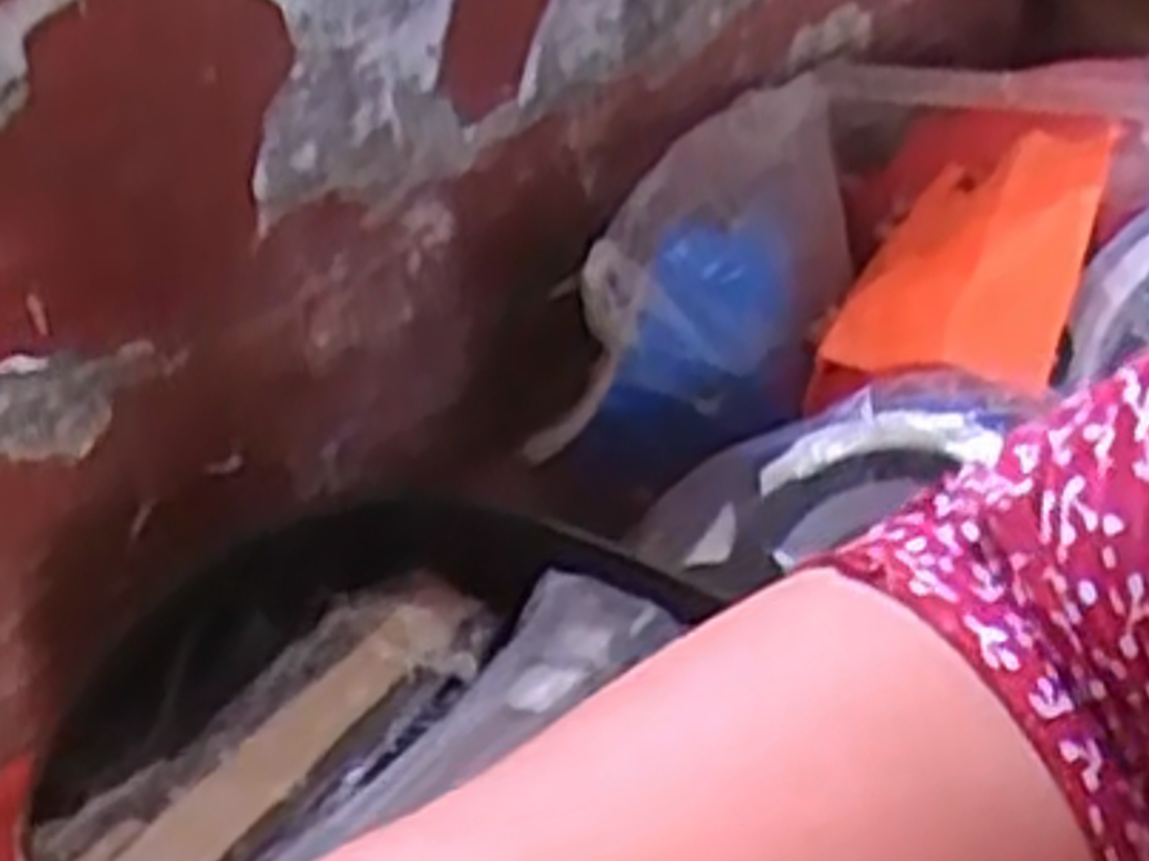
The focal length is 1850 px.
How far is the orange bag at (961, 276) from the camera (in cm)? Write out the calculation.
Edge pixels: (806, 408), (1116, 126)
Physical size ≈ 23.8 cm
Apparent size = √((1116 − 806)² + (408 − 126)²) = 419 px
Depth = focal length × physical size ÷ apparent size = 1850 × 23.8 ÷ 419 = 105.1 cm
